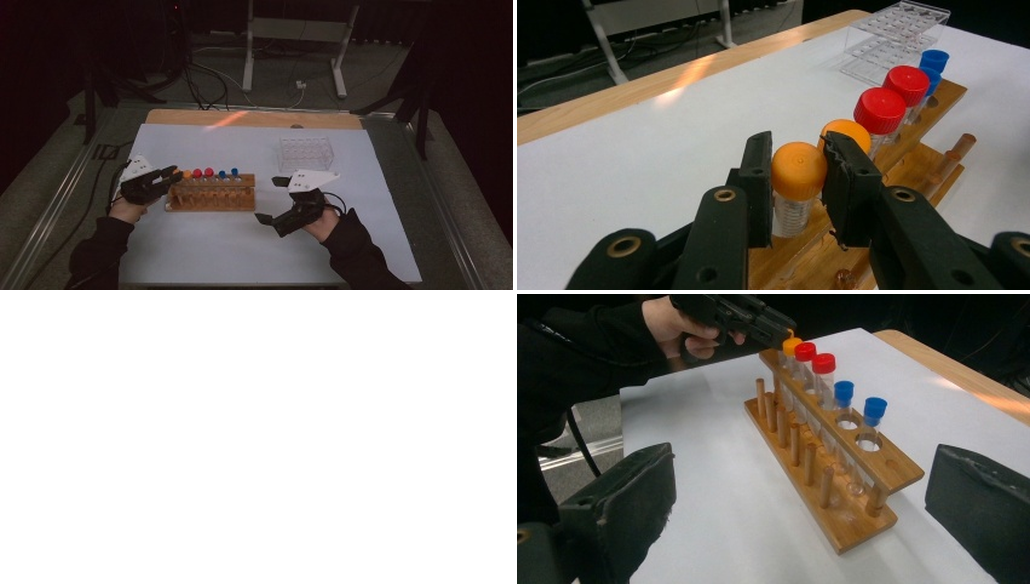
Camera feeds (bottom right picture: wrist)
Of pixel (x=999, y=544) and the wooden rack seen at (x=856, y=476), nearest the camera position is pixel (x=999, y=544).
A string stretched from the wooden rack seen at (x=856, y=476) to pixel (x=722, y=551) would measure six inches.
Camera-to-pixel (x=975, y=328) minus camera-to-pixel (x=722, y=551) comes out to forty inches.
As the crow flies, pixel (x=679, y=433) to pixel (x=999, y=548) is fourteen inches.
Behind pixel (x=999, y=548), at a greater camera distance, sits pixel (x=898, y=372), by fifteen inches.
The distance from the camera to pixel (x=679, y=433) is fifteen inches.
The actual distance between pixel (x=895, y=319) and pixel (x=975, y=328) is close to fifteen inches.
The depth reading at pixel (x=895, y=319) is fifty-six inches.
